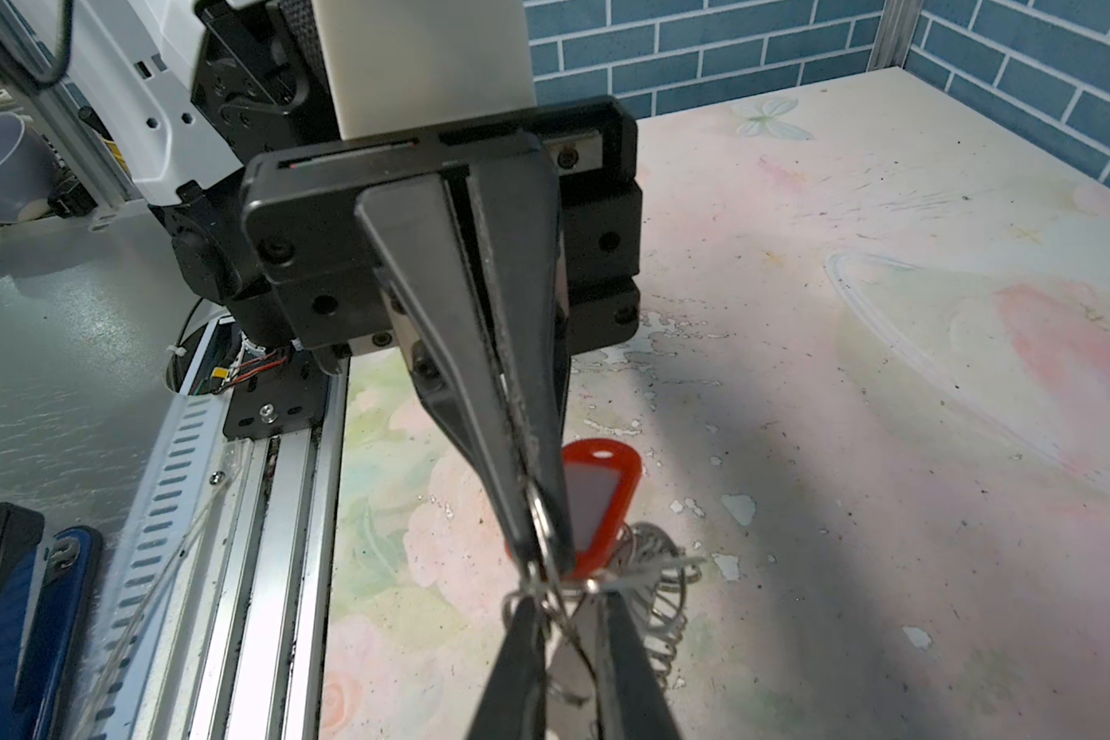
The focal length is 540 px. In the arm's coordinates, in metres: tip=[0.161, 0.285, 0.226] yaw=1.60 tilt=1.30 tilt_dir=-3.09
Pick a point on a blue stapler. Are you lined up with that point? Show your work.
Blue stapler: at (5, 644)
Spot straight below the gripper: (561, 615)
Error right in the image ≈ -0.304 m
Error up in the image ≈ 0.060 m (as if seen from straight overhead; perspective puts the point's pixel below the landing spot)
Image right, in the arm's axes = (cos(yaw), sin(yaw)) = (cos(1.60), sin(1.60)) = (-0.029, 1.000)
Image up, in the arm's axes = (-sin(yaw), cos(yaw)) = (-1.000, -0.029)
Move = error right × image right + error up × image up = -0.304 × (-0.029, 1.000) + 0.060 × (-1.000, -0.029) = (-0.051, -0.306) m
Target = tip + move = (0.161, 0.285) + (-0.051, -0.306) = (0.110, -0.021) m
Length of the move = √((-0.051)² + (-0.306)²) = 0.310 m
Lined up (within 0.02 m)? 0.310 ≥ 0.02, so no
